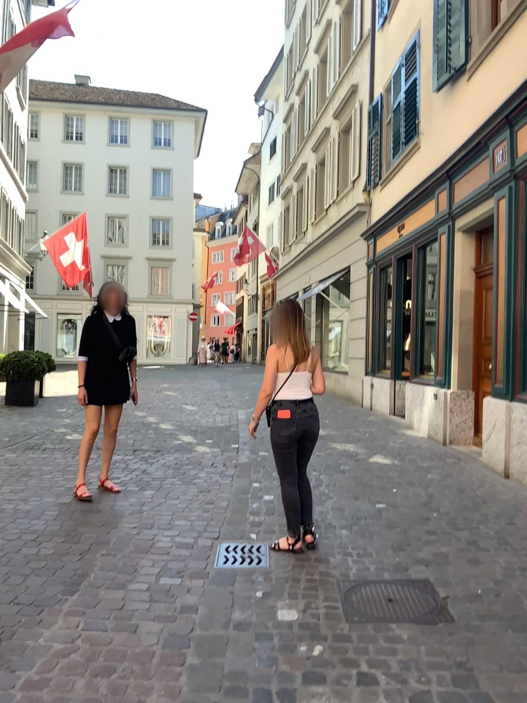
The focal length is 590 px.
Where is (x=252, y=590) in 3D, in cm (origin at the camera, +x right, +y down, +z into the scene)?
(-6, 125, 305)

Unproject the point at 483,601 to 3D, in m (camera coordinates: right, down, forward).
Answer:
(1.10, 1.27, 2.95)

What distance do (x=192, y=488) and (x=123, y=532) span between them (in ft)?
3.72

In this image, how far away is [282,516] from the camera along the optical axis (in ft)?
13.5

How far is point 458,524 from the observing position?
13.4 ft

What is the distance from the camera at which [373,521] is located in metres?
4.15

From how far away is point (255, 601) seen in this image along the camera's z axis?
2.92m

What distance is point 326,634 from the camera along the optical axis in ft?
8.53

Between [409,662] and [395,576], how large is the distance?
87 cm

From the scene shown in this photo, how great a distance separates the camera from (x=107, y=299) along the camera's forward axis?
4828mm

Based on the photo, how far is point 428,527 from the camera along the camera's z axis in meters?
4.03

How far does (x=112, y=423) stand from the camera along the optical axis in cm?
483

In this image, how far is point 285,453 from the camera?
364cm

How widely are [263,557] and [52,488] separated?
207 cm

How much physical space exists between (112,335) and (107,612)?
2.49m

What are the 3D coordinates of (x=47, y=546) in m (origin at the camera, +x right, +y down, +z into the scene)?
(-1.31, 1.18, 3.52)

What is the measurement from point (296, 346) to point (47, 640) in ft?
6.61
